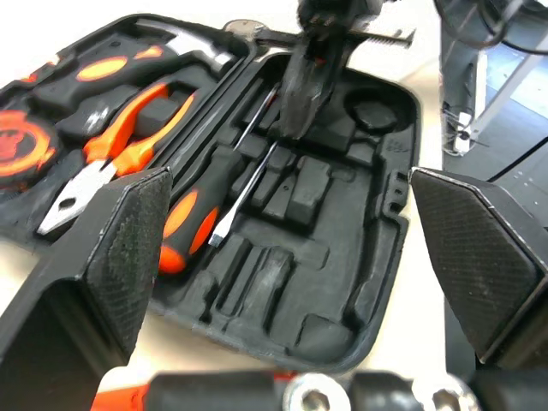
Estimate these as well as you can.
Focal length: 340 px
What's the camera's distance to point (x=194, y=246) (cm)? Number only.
19.8
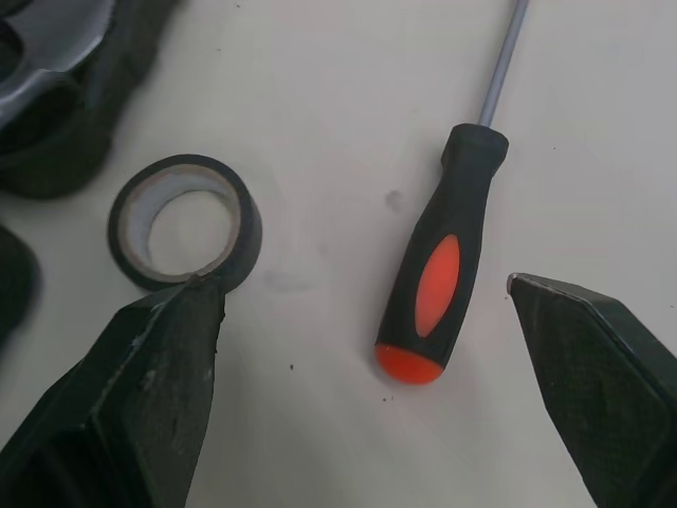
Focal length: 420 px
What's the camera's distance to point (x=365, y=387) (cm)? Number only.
13.3
